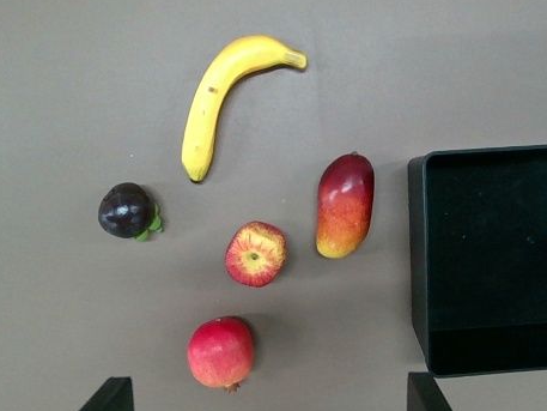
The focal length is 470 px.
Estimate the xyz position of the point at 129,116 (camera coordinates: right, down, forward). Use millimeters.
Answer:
(-168, -104, 555)

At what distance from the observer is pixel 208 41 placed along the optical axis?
539 millimetres

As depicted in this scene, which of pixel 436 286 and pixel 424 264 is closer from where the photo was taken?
pixel 424 264

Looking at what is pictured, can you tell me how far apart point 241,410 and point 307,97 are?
405mm

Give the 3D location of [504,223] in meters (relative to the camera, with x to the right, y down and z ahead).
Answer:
(0.285, 0.022, 0.554)

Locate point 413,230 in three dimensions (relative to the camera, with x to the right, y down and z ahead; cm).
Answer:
(16.2, 2.9, 52.8)

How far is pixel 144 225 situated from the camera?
0.535 meters

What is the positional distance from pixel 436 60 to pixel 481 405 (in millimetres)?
446

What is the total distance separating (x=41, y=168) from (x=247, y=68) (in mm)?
274

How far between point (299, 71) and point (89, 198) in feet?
0.962

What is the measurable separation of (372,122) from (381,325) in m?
0.253

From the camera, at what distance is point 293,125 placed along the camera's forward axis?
549 millimetres

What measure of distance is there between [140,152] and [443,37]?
38.0 cm

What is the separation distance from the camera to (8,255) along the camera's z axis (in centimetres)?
58.5

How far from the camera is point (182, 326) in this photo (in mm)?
589

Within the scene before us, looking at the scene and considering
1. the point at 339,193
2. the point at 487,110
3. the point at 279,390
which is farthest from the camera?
the point at 279,390

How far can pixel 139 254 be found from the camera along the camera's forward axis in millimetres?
578

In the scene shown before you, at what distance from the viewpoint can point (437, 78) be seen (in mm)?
533

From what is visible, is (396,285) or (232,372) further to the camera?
(396,285)

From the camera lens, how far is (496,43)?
1.721 ft

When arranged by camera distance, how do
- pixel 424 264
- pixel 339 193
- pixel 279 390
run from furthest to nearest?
pixel 279 390 → pixel 339 193 → pixel 424 264

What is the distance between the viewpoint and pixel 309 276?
0.575 metres

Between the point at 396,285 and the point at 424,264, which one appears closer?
the point at 424,264
